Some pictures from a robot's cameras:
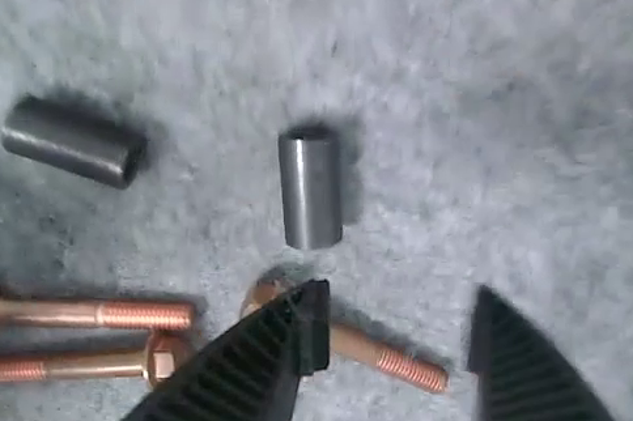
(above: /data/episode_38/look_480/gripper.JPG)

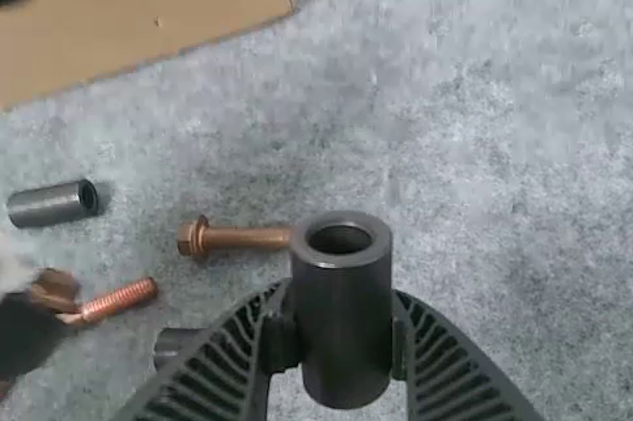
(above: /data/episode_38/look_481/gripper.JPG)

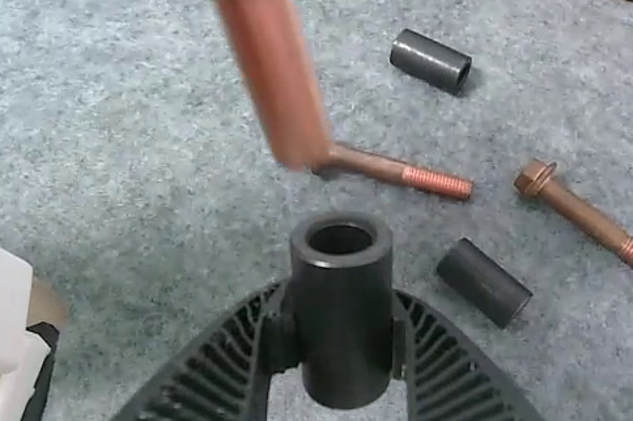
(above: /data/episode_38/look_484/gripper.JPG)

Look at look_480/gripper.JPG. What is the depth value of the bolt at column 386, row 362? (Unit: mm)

approximately 199 millimeters

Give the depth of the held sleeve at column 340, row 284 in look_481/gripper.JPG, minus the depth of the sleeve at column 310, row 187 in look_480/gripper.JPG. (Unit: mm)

-63 millimeters

